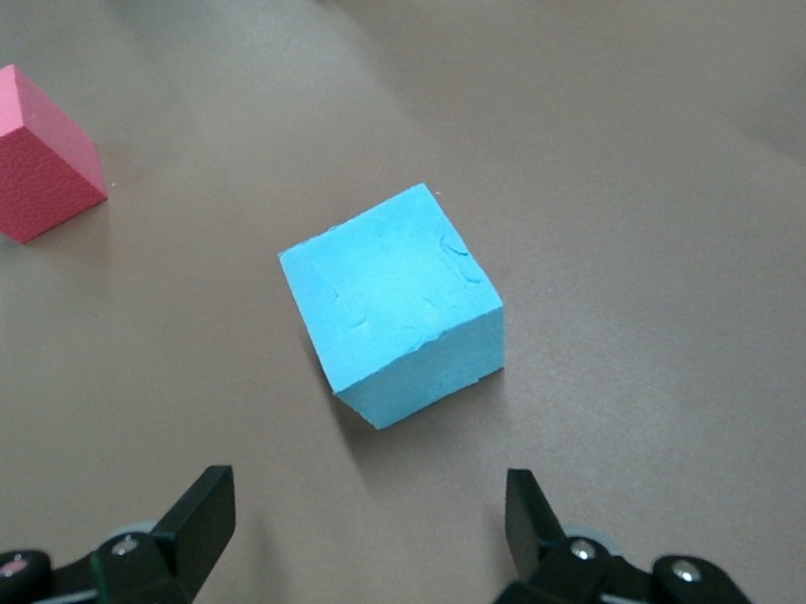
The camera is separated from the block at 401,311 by 16 centimeters.
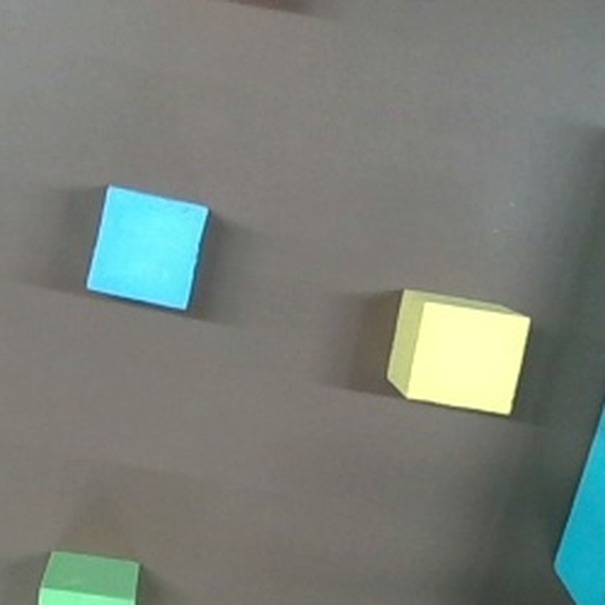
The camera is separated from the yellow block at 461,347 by 55 centimeters.
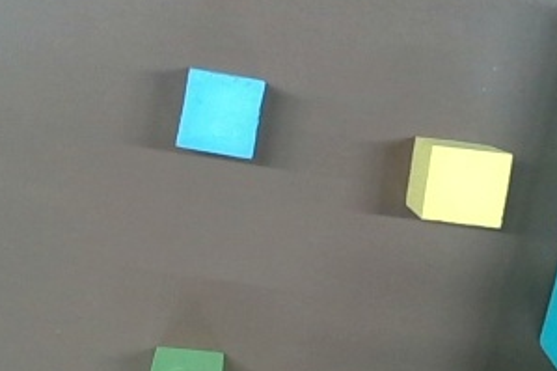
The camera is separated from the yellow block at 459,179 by 56 centimeters.
